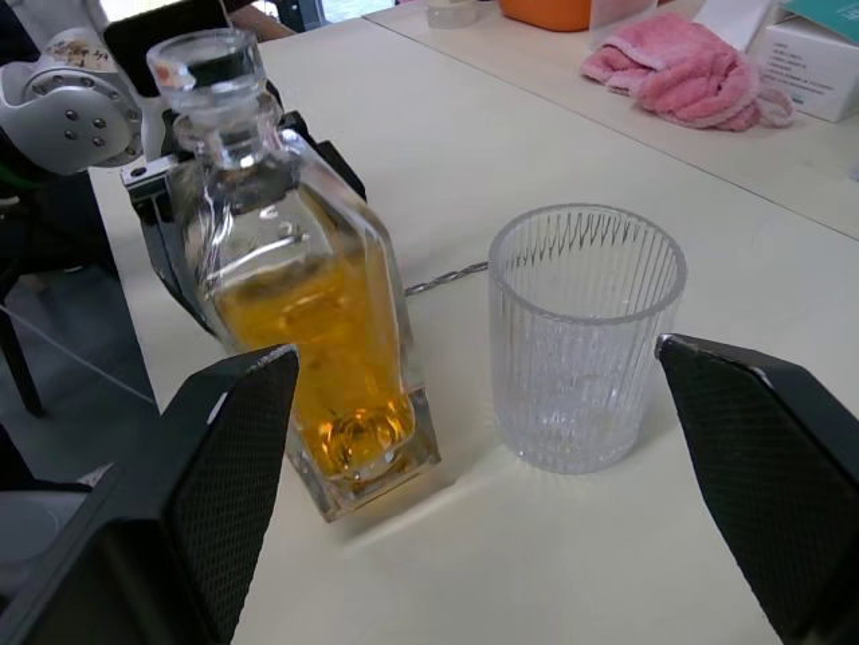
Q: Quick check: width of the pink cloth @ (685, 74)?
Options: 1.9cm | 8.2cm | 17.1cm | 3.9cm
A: 8.2cm
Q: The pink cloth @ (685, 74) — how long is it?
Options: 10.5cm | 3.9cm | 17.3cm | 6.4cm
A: 17.3cm
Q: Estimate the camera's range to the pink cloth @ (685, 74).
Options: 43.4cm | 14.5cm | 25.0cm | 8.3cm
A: 43.4cm
